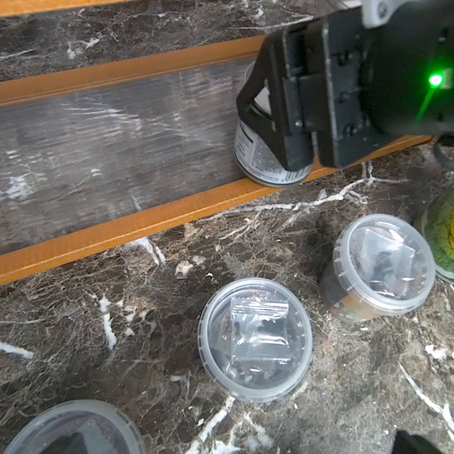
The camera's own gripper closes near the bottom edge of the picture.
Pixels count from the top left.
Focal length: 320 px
For alignment with the labelled tin can at (254, 154), the direction of travel is right.
In the end effector frame, the vertical misalignment between the approach axis and the labelled tin can at (254, 154) is 48 millimeters up.
